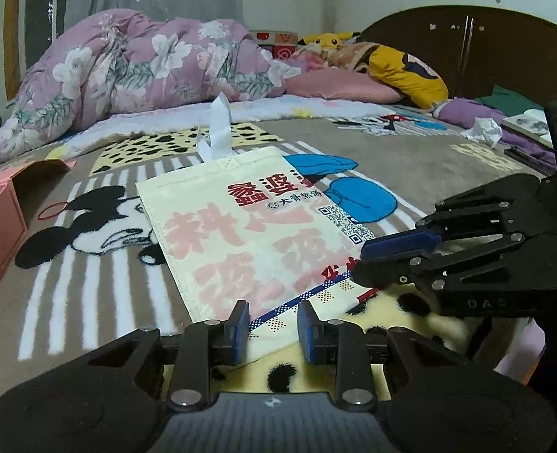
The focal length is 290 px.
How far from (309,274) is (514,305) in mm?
128

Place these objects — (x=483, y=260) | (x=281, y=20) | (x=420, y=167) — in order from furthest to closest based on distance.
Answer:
1. (x=281, y=20)
2. (x=420, y=167)
3. (x=483, y=260)

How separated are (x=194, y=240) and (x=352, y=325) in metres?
0.135

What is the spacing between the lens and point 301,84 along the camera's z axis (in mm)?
1145

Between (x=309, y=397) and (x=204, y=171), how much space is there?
23.9 cm

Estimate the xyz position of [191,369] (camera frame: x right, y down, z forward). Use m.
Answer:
(-0.023, 0.038, 0.069)

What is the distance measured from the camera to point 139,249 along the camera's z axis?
7.93 inches

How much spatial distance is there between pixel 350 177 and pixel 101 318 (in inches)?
11.08

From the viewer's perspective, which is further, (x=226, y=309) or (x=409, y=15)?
(x=409, y=15)

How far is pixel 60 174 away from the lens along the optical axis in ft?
1.251

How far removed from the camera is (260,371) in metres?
0.130

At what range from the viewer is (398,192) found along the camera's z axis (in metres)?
0.295

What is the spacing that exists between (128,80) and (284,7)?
1.434 metres

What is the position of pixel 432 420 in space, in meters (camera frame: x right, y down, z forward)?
(0.032, 0.039, 0.044)

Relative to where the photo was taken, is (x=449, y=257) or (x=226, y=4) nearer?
(x=449, y=257)

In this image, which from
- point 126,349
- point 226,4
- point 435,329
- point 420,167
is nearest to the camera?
point 126,349

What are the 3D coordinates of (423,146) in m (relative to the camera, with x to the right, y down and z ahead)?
(0.263, -0.148, 0.469)

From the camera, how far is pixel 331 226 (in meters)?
0.233

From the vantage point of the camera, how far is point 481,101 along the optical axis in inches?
31.73

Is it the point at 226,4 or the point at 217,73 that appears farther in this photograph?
the point at 226,4

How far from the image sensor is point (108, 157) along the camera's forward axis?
0.426 metres

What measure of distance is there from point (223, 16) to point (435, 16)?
1275mm

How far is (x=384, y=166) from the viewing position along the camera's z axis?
0.361 m
